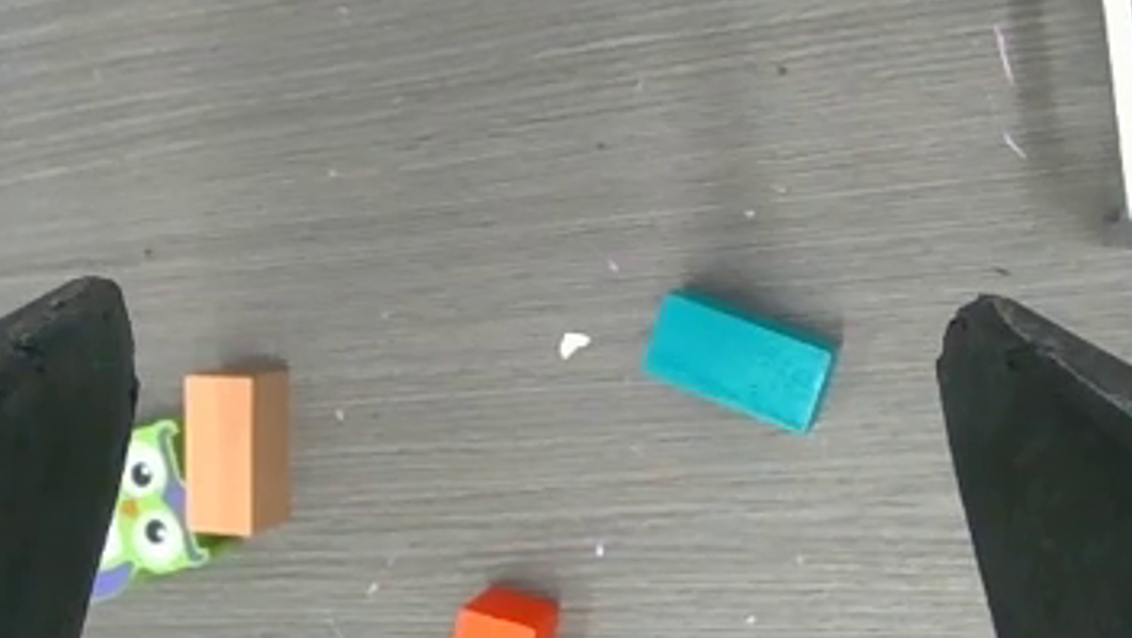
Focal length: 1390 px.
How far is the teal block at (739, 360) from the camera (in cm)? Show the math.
True size ~ 4.9 cm
Endpoints: (655, 330), (821, 391)
Size in pixels = sqrt((821 - 655)**2 + (391 - 330)**2) = 177 px
Distance = focal length * true size / size in pixels = 1390 * 4.9 / 177 = 38.5 cm
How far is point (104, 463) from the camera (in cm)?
14.0
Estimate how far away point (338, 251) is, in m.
0.452
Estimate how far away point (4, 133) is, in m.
0.493
